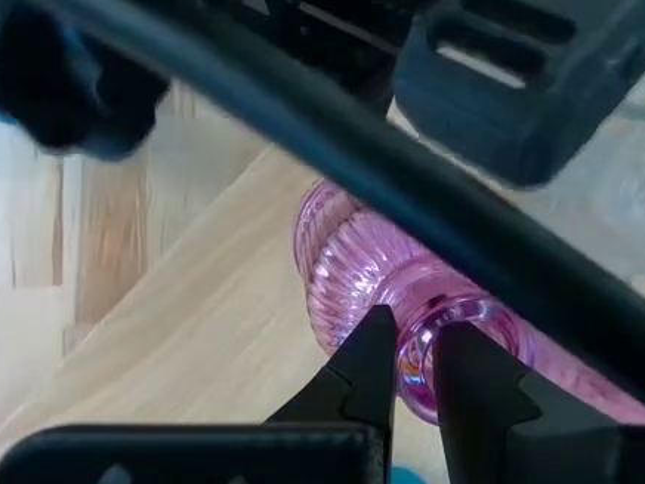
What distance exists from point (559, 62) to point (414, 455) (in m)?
0.228

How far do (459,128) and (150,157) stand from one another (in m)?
0.242

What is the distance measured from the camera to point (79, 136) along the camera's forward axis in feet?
0.284

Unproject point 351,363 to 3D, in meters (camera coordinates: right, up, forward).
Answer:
(0.005, -0.019, 0.076)

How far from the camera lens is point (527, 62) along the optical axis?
0.070 meters

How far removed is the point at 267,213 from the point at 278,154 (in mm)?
31

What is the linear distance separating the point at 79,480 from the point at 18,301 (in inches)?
11.04

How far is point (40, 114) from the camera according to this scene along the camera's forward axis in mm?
81

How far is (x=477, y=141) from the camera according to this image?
0.078 meters

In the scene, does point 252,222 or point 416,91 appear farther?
point 252,222

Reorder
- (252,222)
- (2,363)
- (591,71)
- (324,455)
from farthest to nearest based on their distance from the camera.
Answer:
(2,363) → (252,222) → (591,71) → (324,455)

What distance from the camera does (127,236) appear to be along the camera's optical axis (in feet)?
0.928

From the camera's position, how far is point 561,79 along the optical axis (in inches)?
2.65

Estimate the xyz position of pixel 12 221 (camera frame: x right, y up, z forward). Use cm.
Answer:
(-16.7, 1.1, 27.8)

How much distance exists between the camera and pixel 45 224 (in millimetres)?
279

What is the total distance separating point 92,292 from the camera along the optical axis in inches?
11.00

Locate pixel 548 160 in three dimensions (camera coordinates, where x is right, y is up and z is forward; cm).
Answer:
(3.6, 1.3, 7.2)

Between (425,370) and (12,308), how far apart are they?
10.08 inches

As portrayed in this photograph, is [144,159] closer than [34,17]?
No

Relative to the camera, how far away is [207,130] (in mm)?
290

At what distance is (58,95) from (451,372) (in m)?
0.080

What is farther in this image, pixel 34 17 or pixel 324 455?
pixel 34 17

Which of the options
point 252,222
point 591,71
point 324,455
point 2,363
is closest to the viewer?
point 324,455
